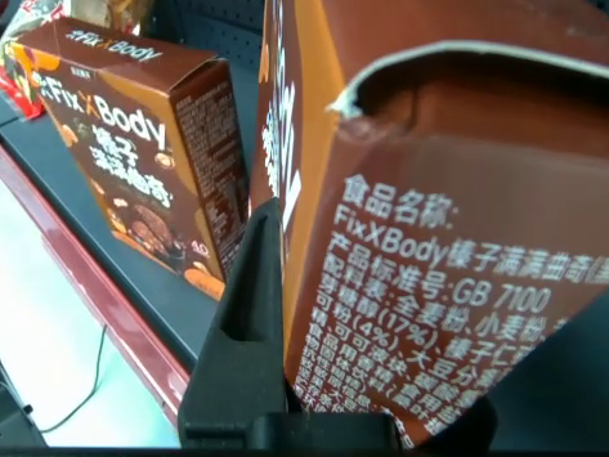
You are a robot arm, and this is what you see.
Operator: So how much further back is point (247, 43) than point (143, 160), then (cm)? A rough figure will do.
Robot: 30
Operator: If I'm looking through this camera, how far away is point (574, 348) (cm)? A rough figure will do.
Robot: 29
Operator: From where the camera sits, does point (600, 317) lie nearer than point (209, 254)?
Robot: no
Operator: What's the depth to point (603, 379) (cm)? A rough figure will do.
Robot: 27
